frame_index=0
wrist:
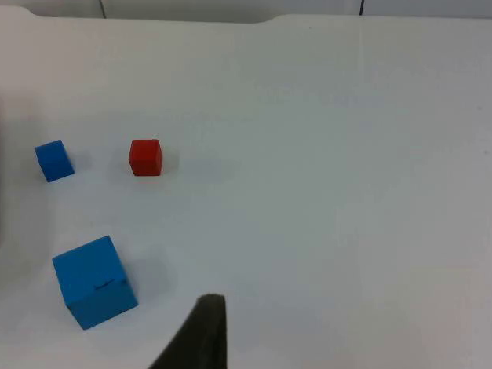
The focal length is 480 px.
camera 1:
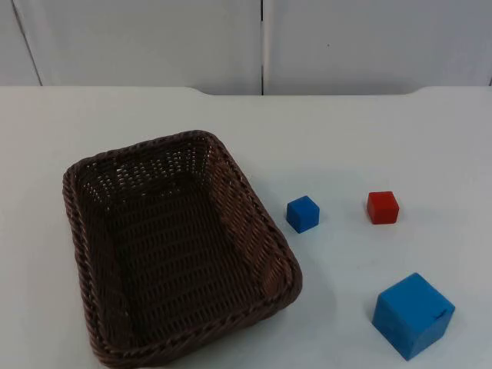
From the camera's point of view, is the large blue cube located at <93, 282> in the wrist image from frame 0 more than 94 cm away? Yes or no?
no
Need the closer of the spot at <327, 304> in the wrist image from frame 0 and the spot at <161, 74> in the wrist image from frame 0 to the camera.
Looks like the spot at <327, 304> in the wrist image from frame 0.
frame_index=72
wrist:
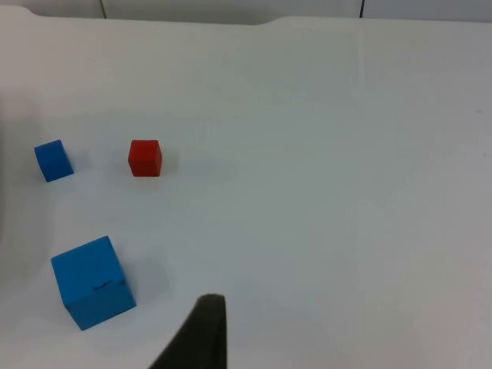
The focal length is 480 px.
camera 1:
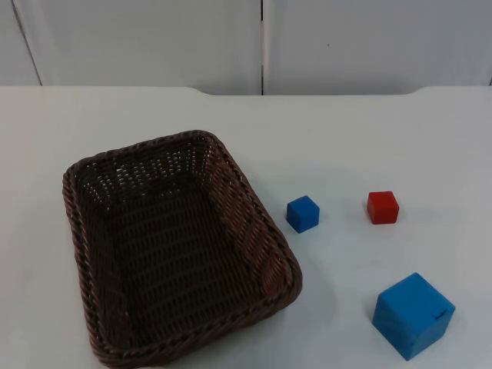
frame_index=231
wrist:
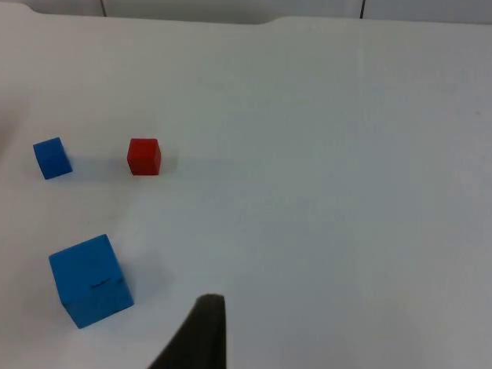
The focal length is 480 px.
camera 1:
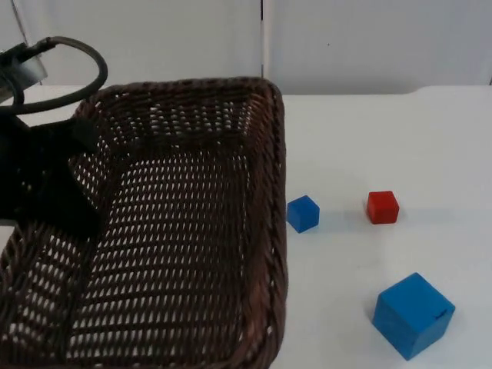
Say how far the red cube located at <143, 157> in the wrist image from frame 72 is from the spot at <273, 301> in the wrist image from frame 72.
Looks like 20.5 cm.
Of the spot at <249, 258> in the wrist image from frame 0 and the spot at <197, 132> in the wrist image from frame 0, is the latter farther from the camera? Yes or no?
yes
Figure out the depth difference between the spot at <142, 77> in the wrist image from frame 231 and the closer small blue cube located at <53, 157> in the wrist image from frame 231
My estimate is 13.5 cm.
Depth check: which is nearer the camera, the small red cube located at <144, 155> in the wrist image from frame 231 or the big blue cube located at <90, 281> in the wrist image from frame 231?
Closer: the big blue cube
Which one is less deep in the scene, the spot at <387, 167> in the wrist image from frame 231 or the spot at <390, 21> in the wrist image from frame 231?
The spot at <387, 167> in the wrist image from frame 231.
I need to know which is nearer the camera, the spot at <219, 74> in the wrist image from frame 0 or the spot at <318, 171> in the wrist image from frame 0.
It's the spot at <318, 171> in the wrist image from frame 0.
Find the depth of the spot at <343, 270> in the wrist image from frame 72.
Close to 43.7 cm.
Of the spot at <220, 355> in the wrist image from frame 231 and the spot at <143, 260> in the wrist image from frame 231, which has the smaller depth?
That would be the spot at <220, 355> in the wrist image from frame 231.
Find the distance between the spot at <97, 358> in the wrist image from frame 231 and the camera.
38.8 cm from the camera.
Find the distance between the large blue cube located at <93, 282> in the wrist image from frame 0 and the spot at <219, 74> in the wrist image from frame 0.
Best guess: 35.4 cm.
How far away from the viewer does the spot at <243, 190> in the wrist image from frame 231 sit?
Approximately 50.5 cm.
